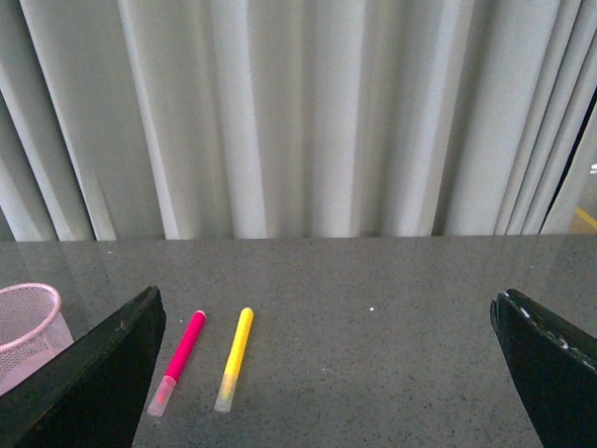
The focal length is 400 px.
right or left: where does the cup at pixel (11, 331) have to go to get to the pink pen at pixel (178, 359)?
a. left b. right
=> b. right
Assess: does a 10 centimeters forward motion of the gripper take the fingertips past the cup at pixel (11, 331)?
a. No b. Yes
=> a. No
